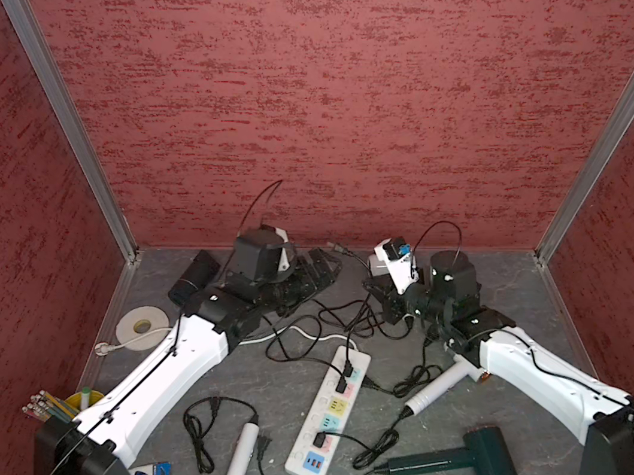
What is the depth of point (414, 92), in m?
0.906
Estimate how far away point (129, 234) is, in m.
1.216
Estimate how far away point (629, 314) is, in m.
0.937
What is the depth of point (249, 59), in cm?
85.3
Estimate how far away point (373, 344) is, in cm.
104.1
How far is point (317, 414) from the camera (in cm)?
89.9
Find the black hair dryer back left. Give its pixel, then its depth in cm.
(187, 289), 107.4 cm
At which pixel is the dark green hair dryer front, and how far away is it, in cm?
(485, 447), 83.5 cm
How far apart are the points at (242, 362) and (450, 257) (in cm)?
55.3
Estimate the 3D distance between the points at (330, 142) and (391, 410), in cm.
61.7
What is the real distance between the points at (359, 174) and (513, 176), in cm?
38.4
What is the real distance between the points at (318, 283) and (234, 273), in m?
0.150
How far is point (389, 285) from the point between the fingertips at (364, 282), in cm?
9.0
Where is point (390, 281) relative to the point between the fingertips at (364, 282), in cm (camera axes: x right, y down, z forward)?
3.5, 0.1, -9.3
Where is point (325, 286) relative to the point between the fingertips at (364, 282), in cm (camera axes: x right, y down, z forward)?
-7.7, 1.1, -14.6
